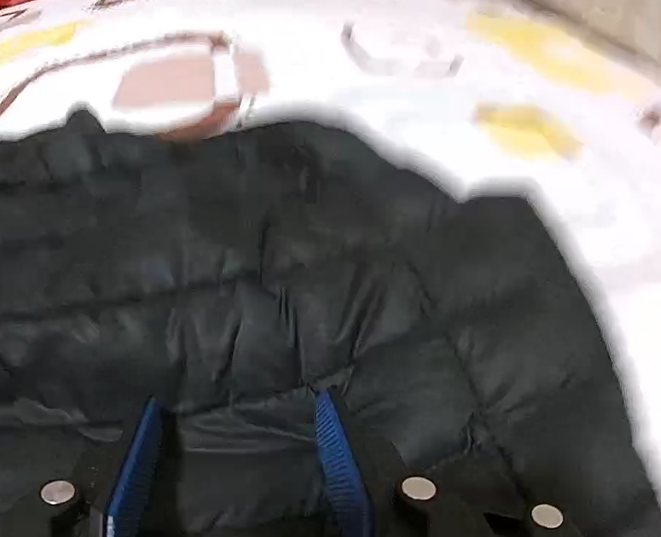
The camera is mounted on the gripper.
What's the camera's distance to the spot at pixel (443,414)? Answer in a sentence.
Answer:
I'd say 10.9cm.
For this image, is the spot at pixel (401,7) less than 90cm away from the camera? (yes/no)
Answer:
Yes.
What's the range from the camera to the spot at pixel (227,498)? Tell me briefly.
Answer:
Roughly 9.1cm from the viewpoint.
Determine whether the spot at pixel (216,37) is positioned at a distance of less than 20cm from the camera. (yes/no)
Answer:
No.
